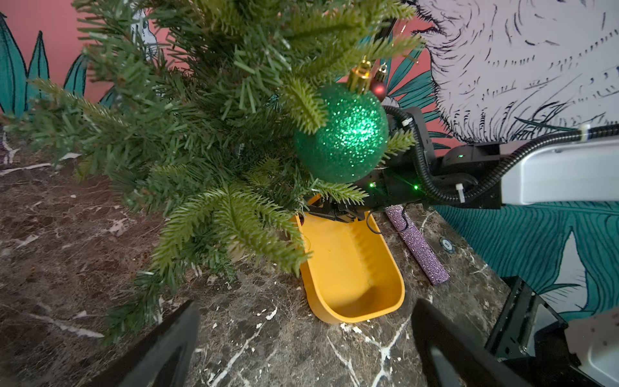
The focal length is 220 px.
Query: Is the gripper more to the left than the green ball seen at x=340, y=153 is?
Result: yes
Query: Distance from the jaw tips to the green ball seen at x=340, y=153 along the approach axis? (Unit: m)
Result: 0.049 m
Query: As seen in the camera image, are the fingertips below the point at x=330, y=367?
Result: no
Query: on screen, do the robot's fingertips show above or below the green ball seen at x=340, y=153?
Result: below
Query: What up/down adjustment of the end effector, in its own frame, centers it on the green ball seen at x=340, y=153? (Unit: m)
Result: up 0.051 m
